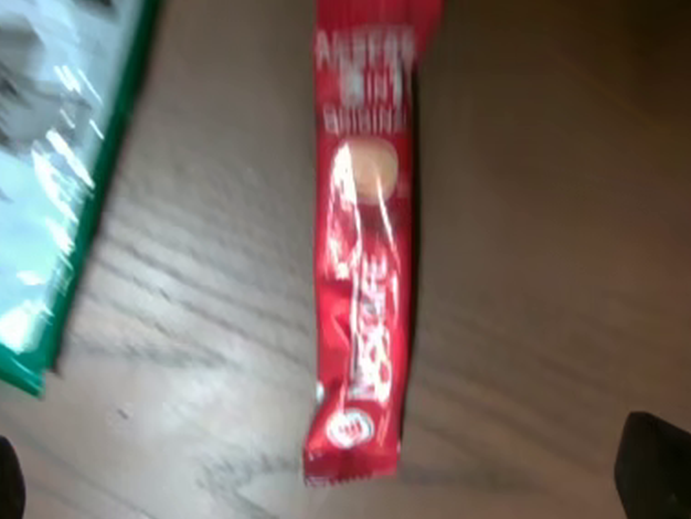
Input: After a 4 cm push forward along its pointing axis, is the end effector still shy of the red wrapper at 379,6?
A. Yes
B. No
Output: A
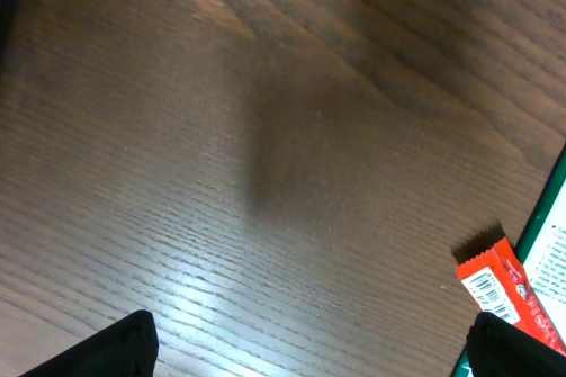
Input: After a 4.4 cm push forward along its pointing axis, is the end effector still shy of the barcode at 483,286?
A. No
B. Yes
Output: B
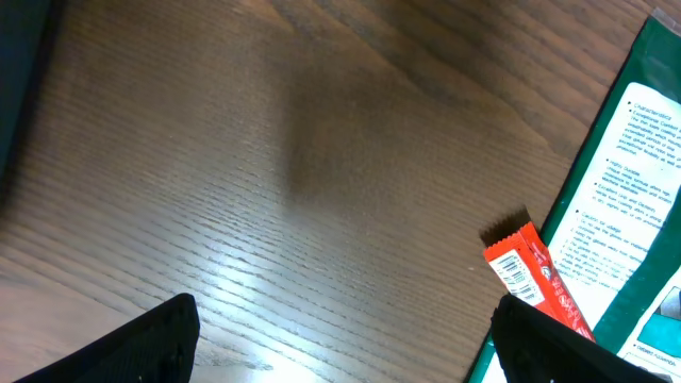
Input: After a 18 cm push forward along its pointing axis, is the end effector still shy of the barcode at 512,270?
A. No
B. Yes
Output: A
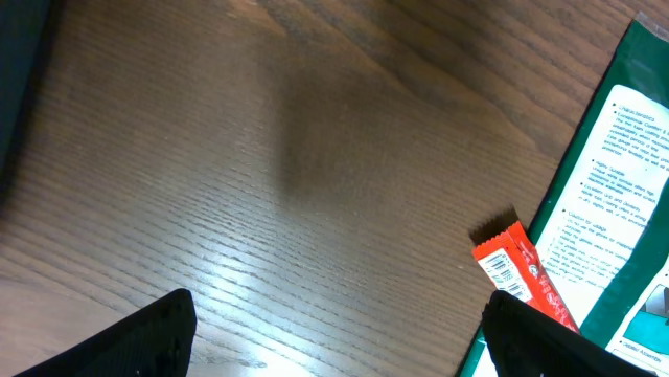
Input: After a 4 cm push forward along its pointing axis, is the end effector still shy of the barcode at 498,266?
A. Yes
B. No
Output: A
